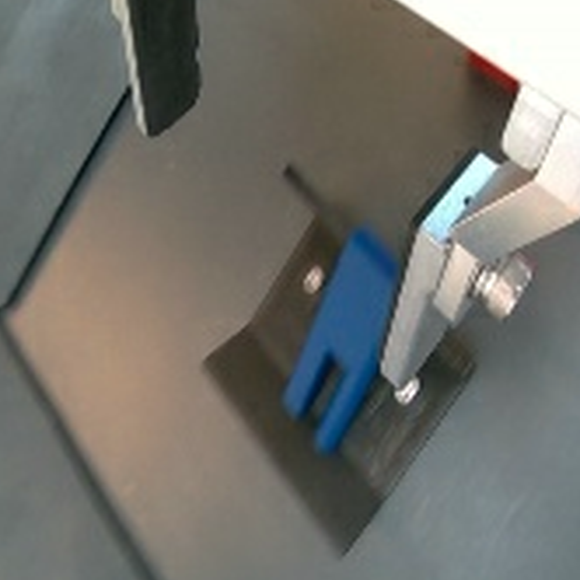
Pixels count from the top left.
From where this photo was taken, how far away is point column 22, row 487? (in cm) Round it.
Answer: About 37 cm
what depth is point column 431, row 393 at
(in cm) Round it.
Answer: About 32 cm
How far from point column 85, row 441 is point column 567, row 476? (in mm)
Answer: About 320 mm
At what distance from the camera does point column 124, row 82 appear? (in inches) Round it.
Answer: About 16 in
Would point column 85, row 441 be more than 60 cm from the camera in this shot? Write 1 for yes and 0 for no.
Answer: 0
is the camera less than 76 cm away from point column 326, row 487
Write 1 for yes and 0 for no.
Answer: 1
